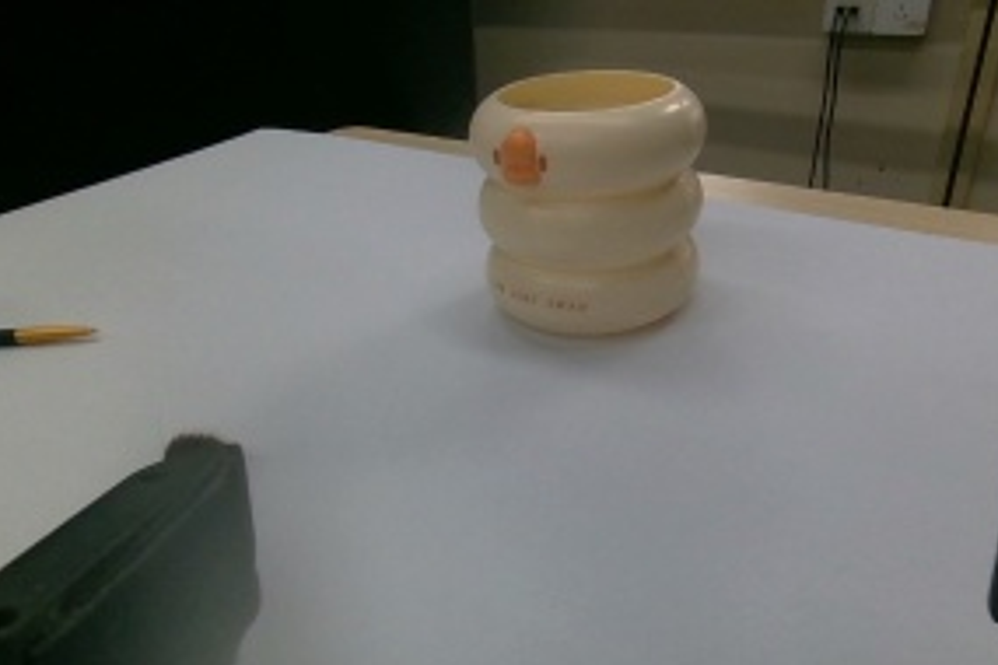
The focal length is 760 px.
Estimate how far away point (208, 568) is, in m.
0.081
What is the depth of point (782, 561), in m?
0.235
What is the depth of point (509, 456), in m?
0.286
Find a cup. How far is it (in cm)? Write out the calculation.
Location: (590, 201)
Opposite edges: (481, 203), (698, 203)
Size in the image = 698 - 481 = 217 px
Physical size ≈ 9.5 cm
Depth = focal length · physical size / size in the image = 760 · 9.5 / 217 = 33.3 cm
